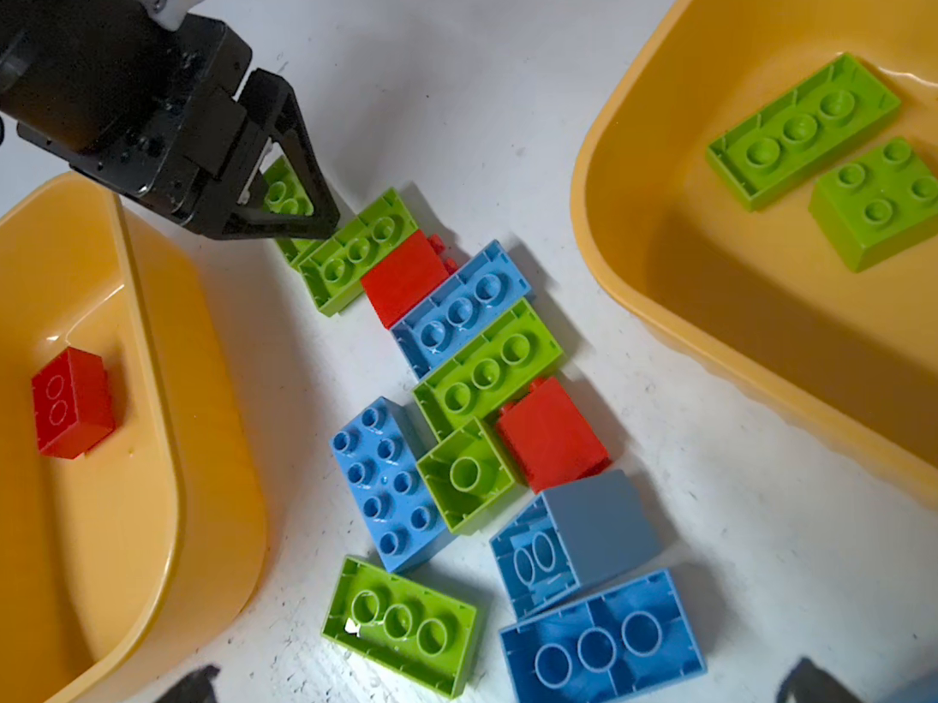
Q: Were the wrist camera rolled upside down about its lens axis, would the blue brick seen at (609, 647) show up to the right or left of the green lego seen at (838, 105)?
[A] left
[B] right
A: [B]
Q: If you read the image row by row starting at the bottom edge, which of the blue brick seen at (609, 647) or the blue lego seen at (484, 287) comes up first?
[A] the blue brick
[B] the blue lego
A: [A]
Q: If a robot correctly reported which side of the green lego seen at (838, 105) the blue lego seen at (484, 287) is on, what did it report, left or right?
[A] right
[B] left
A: [B]
